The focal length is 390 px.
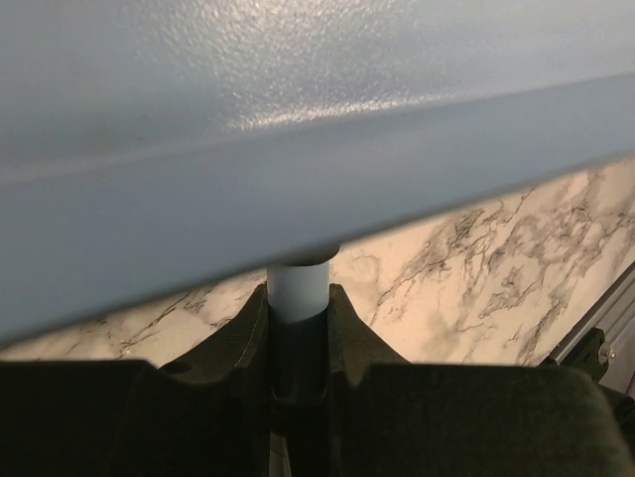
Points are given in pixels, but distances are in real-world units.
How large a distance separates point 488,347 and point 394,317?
134 mm

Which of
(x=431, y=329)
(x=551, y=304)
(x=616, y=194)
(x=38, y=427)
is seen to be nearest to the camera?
(x=38, y=427)

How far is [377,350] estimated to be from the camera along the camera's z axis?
8.4 centimetres

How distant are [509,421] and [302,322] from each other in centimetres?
7.8

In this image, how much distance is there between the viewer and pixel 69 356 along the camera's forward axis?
0.20 metres

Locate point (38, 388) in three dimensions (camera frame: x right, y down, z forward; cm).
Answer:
(-2.5, 1.3, 3.3)

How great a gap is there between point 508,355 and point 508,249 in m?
0.11

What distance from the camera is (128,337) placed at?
0.688 ft

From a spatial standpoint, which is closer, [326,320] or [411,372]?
[411,372]

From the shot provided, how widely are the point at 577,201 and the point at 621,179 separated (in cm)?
10.0

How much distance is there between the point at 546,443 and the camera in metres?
0.03

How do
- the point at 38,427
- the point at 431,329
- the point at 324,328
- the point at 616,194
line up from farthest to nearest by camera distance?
the point at 616,194, the point at 431,329, the point at 324,328, the point at 38,427

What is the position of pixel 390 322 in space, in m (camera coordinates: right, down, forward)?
(0.055, 0.062, 0.307)

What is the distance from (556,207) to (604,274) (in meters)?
0.15

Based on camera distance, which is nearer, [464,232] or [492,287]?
[464,232]

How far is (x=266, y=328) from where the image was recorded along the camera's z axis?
0.322 feet

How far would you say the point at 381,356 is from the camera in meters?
0.08

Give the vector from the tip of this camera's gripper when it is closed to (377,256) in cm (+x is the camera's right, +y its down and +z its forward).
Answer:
(4.9, -0.9, 14.2)

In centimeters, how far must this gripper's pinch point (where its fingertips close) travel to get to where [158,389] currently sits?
11.6

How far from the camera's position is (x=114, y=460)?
3.0cm

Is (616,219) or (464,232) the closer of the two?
(464,232)

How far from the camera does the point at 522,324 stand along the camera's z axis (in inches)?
15.89

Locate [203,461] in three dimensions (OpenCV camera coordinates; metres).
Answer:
(-0.013, 0.025, 0.044)

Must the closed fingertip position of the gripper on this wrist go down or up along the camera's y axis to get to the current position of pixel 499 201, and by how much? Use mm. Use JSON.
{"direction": "up", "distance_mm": 58}

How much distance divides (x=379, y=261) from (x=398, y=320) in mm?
54

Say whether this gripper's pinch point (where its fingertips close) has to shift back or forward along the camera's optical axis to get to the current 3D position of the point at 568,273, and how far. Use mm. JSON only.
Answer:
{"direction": "forward", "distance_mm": 288}

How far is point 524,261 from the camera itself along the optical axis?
38.9 cm
